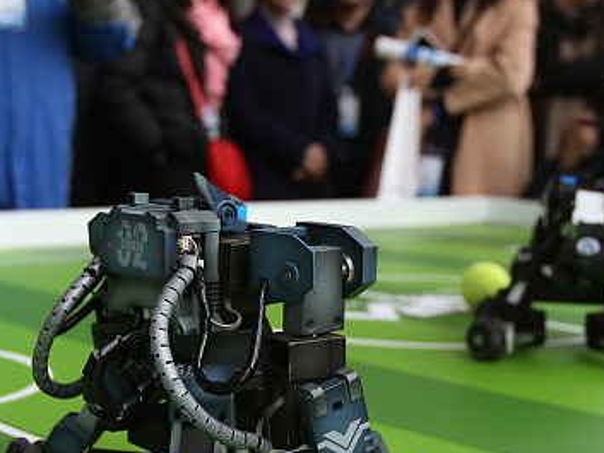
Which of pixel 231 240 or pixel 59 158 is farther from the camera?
pixel 59 158

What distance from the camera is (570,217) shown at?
7.46ft

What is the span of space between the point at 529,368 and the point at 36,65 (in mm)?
2331

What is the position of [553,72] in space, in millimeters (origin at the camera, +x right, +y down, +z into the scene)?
(1224, -748, 5379)

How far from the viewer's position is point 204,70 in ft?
15.4

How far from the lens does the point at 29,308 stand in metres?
2.55

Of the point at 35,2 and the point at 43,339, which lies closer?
the point at 43,339

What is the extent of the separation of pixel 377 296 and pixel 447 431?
1205mm

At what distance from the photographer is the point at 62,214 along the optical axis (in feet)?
12.0

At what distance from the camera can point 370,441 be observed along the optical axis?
1.19 meters

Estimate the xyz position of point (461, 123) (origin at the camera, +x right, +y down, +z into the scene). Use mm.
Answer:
(773, -497, 5371)

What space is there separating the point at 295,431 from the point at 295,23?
418 centimetres

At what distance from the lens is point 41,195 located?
399 cm

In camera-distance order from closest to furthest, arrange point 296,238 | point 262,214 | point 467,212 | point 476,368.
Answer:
point 296,238
point 476,368
point 262,214
point 467,212

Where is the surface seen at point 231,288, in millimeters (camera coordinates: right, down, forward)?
(-72, 63, 1141)

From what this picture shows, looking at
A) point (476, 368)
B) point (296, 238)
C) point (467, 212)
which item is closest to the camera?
point (296, 238)

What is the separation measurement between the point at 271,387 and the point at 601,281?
126cm

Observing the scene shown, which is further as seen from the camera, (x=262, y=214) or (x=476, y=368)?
(x=262, y=214)

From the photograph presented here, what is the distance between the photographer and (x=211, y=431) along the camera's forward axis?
1.06 m

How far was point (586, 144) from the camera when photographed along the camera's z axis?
504 cm

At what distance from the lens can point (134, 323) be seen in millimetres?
1180

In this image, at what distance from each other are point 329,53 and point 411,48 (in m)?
0.46

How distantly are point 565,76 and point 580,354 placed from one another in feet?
10.5
